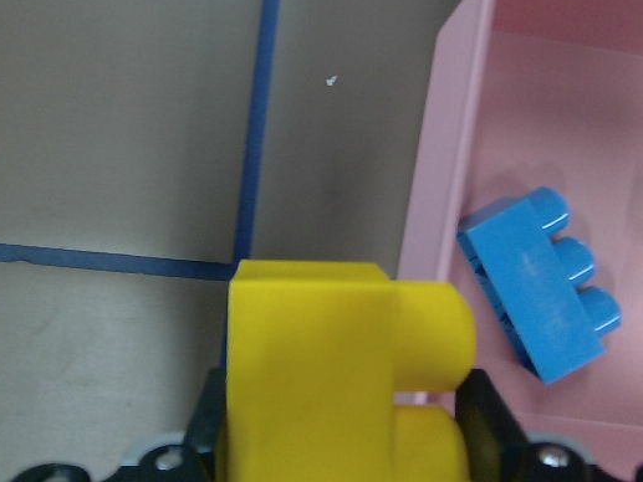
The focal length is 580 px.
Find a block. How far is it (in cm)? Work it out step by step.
Location: (555, 319)
Opposite edges: (501, 200), (583, 364)
Apparent size = √((583 - 501)² + (364 - 200)²) = 183 px
Real size ≈ 9.7 cm
Distance = focal length × real size / apparent size = 580 × 9.7 / 183 = 30.7 cm
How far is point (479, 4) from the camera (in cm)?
24.6
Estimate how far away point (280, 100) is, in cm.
33.6
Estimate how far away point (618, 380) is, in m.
0.347
